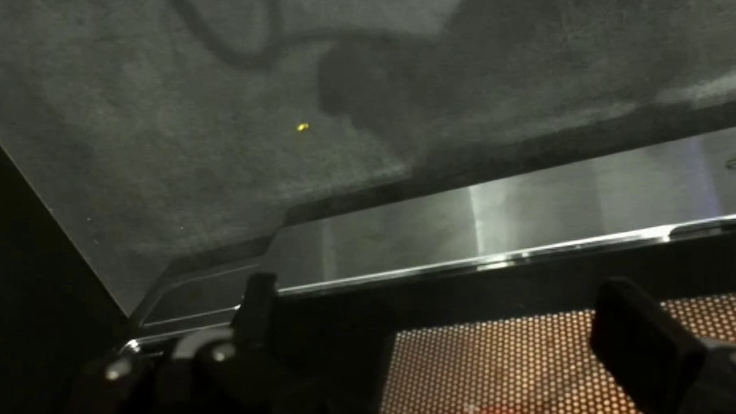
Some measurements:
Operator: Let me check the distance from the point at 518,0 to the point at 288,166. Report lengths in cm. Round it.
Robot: 15
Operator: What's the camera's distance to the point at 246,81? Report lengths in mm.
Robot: 310
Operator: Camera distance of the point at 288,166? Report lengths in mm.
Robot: 334
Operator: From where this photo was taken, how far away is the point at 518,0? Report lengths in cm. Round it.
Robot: 26
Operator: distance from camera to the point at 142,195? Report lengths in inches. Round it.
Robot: 15
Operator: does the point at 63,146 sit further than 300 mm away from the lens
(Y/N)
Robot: Y
